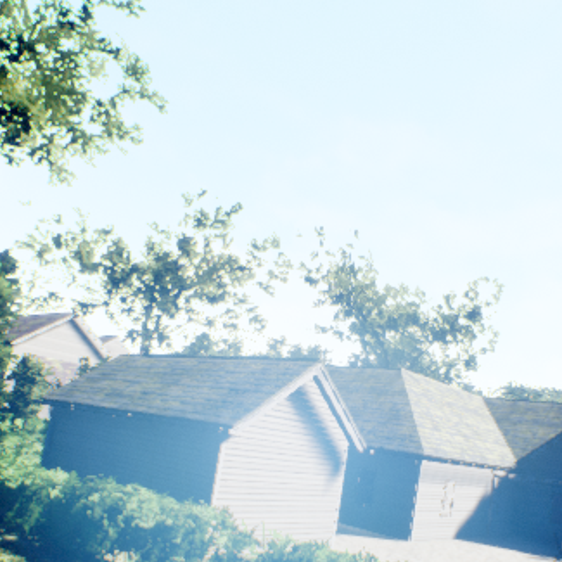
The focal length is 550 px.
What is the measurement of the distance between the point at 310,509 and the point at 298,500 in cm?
66

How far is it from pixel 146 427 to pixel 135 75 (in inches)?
847

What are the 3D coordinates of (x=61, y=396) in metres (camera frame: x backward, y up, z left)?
(-21.13, -4.50, 8.02)

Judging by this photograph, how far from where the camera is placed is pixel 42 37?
24088mm

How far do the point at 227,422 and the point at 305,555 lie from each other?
22.5ft

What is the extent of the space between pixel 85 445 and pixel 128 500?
9.22m

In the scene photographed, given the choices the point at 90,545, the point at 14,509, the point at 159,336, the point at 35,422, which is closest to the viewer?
the point at 90,545

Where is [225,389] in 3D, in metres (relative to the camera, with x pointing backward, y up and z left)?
(-16.28, -3.33, 1.58)

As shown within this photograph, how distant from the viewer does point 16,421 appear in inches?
1753

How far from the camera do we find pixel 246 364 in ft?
58.9

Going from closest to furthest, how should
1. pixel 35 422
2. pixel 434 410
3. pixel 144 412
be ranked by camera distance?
pixel 144 412 → pixel 434 410 → pixel 35 422

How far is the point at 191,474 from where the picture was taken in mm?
14673

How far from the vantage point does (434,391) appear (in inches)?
1149

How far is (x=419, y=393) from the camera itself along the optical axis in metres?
27.0

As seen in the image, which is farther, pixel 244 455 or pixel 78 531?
pixel 244 455

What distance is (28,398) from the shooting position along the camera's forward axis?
139 feet

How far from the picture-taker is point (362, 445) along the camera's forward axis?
1724 cm

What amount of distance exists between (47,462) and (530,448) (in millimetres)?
23651

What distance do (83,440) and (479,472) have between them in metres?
17.1

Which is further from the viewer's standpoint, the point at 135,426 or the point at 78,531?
the point at 135,426

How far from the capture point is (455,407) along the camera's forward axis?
29.1 m

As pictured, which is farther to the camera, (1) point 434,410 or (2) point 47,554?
(1) point 434,410

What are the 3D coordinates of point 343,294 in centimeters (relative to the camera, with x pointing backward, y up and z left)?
(-5386, -177, -620)
